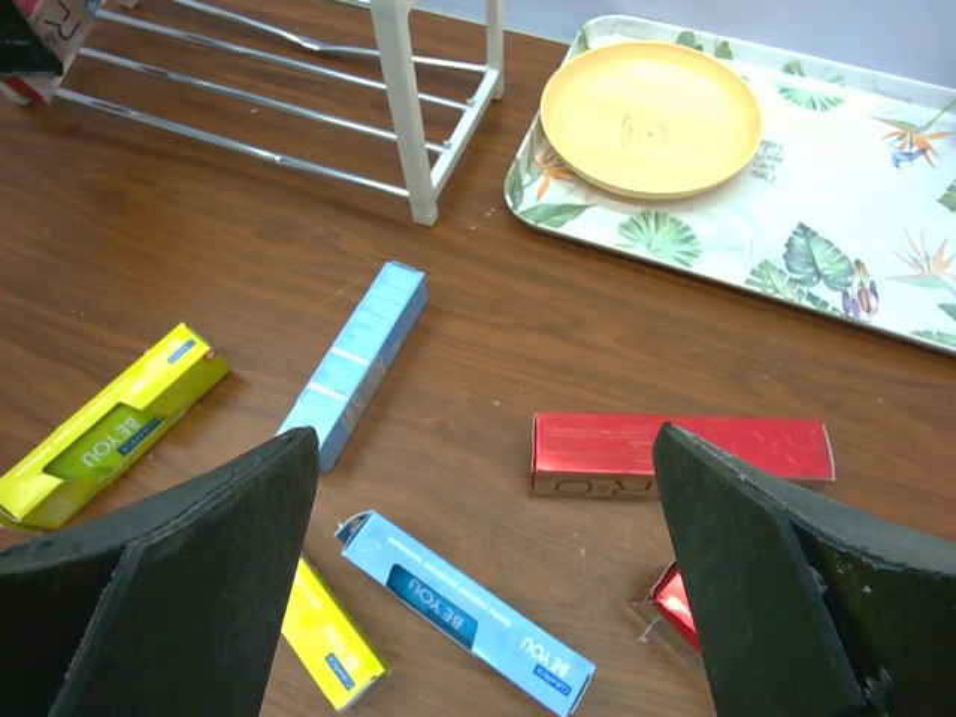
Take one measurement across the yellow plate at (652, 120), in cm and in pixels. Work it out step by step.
Actual span ≈ 19.9 cm
Edges: (541, 120), (761, 120)
Apparent span = 761 − 541 = 220 px
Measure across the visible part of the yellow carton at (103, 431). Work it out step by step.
Actual span ≈ 5.0 cm
Edges: (83, 407), (131, 463)
Apparent span = √((131 − 83)² + (463 − 407)²) = 74 px
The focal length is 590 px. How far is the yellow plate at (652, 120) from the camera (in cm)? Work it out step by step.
Distance = focal length × actual span / apparent span = 590 × 19.9 / 220 = 53.4 cm
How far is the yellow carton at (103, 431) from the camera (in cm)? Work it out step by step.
Distance = focal length × actual span / apparent span = 590 × 5.0 / 74 = 39.9 cm
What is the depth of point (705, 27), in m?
0.605
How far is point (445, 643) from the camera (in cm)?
36.6
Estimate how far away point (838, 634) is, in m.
0.072
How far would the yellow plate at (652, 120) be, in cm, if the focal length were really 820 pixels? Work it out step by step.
Distance = focal length × actual span / apparent span = 820 × 19.9 / 220 = 74.2 cm
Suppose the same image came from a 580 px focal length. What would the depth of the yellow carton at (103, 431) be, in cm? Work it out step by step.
Distance = focal length × actual span / apparent span = 580 × 5.0 / 74 = 39.2 cm
